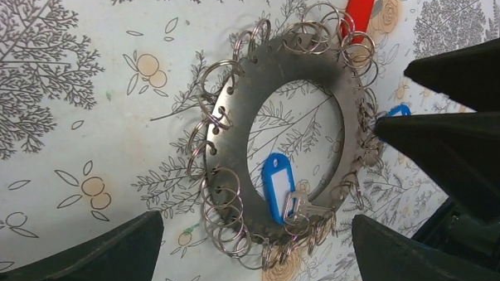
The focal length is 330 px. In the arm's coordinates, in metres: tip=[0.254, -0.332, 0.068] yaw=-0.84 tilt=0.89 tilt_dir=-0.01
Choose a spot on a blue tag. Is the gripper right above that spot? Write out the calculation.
Blue tag: pixel (277, 173)
Going straight down, the gripper lands at: (202, 195)
Offset right in the picture ~ 0.054 m
Offset up in the picture ~ 0.005 m
Picture right, in the arm's axes = (cos(yaw), sin(yaw)) = (cos(-0.84), sin(-0.84)) = (0.667, -0.745)
Picture up, in the arm's axes = (-sin(yaw), cos(yaw)) = (0.745, 0.667)
Move = offset right * picture right + offset up * picture up = 0.054 * (0.667, -0.745) + 0.005 * (0.745, 0.667) = (0.040, -0.037) m
New position = tip + move = (0.254, -0.332) + (0.040, -0.037) = (0.294, -0.369) m
Length of the move = sqrt(0.040**2 + (-0.037)**2) = 0.054 m
Lined up (within 0.02 m)? 0.054 >= 0.02, so no
